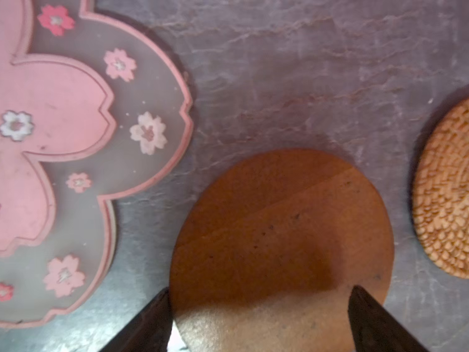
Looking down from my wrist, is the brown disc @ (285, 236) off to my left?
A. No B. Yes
A
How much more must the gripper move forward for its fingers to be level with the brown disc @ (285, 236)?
1.1 cm.
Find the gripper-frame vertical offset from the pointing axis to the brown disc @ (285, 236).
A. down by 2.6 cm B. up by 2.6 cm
B
